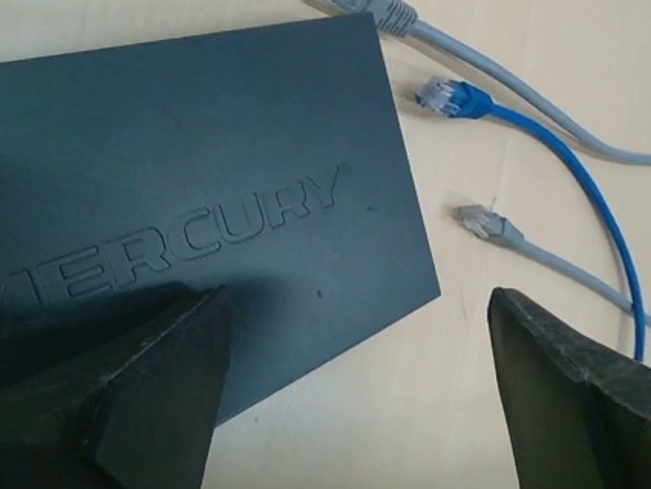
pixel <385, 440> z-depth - 24.8 cm
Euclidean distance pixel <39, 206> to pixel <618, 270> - 32.8 cm
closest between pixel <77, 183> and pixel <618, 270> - pixel <77, 183>
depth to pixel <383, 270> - 19.8 cm
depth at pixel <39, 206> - 13.7 cm
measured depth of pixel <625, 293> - 36.4 cm
